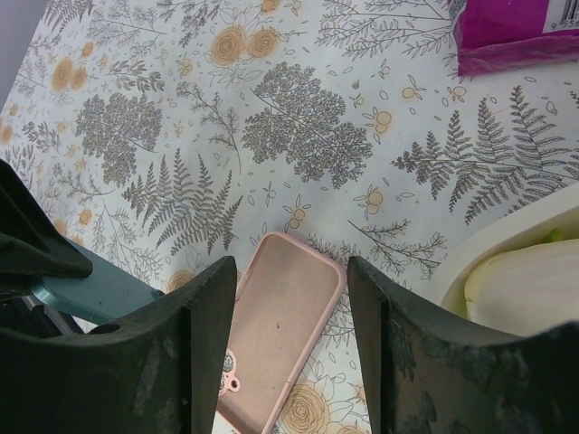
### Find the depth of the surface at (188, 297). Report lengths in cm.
It's about 9.8 centimeters away.

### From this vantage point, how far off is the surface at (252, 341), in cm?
Its depth is about 27.9 centimeters.

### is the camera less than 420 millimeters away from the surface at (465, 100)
Yes

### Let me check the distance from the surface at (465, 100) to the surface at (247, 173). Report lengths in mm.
Close to 176 millimeters.

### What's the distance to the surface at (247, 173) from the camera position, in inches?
That's 12.2 inches.

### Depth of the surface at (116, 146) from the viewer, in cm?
Roughly 39.7 centimeters.

